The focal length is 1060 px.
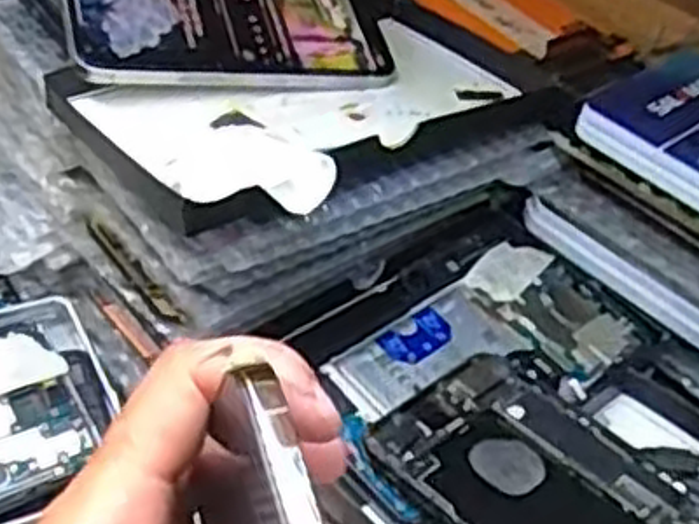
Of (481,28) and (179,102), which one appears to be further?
(481,28)

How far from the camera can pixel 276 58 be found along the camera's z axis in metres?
0.45

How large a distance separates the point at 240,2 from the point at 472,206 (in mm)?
145

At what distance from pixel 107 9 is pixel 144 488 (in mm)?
245

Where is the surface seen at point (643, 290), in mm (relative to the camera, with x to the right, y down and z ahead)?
(127, 11, 480)

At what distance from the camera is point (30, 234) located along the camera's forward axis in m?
0.46

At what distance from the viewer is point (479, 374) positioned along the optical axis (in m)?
0.43

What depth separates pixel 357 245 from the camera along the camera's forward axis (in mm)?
461

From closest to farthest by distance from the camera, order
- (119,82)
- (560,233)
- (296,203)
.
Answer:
(296,203) → (119,82) → (560,233)

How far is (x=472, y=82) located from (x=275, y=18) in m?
0.09

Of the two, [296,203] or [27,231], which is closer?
[296,203]

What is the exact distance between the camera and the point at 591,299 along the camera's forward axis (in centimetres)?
48.4

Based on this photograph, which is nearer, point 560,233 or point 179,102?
point 179,102

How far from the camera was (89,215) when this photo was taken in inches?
17.66

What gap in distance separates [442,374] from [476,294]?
54 millimetres

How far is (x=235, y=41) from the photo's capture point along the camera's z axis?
44.8 centimetres

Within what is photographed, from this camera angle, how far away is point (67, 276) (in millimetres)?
474

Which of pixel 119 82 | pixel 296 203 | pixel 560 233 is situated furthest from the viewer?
pixel 560 233

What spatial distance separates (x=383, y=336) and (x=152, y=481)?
0.19 m

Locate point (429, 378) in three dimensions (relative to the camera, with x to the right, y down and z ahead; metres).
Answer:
(0.030, 0.044, 0.426)

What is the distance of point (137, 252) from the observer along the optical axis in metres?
0.44

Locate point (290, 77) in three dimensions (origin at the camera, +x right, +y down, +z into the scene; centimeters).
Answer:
(-2.5, -7.9, 45.1)

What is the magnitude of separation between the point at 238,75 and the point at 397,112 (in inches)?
2.77
